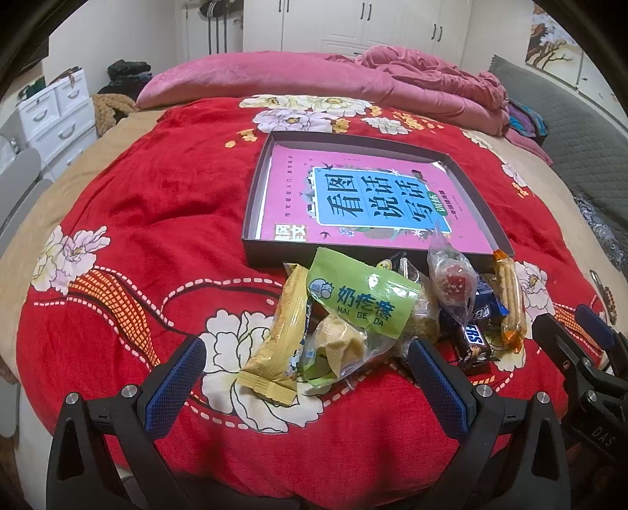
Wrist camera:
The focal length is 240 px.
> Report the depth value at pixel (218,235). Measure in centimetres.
23.2 cm
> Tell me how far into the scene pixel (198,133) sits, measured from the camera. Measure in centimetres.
35.8 cm
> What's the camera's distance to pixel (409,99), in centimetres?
55.8 cm
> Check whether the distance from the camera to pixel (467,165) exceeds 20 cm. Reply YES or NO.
YES
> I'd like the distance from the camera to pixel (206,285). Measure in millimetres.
183 mm
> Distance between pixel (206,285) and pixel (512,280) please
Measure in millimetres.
281 mm
